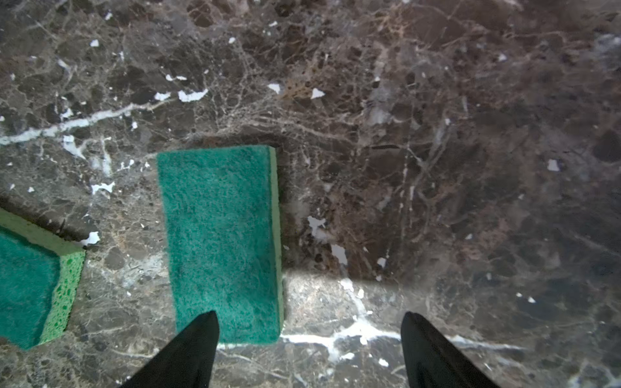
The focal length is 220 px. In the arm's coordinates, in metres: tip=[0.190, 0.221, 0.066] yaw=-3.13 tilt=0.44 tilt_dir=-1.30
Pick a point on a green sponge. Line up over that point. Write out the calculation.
Green sponge: pixel (218, 186)
Going straight down, the gripper lands at: (318, 274)
Offset right in the picture ≈ -0.059 m
Offset up in the picture ≈ 0.056 m
Picture right, in the arm's axes = (cos(yaw), sin(yaw)) = (cos(-3.13), sin(-3.13)) = (-1.000, -0.012)
Picture up, in the arm's axes = (-sin(yaw), cos(yaw)) = (0.012, -1.000)
Move = offset right · picture right + offset up · picture up = -0.059 · (-1.000, -0.012) + 0.056 · (0.012, -1.000) = (0.060, -0.055) m
New position = tip + move = (0.190, 0.221) + (0.060, -0.055) = (0.250, 0.166) m
Length of the move = √(0.060² + (-0.055)²) = 0.081 m
Lined up before moving (within 0.02 m)? 0.081 ≥ 0.02, so no
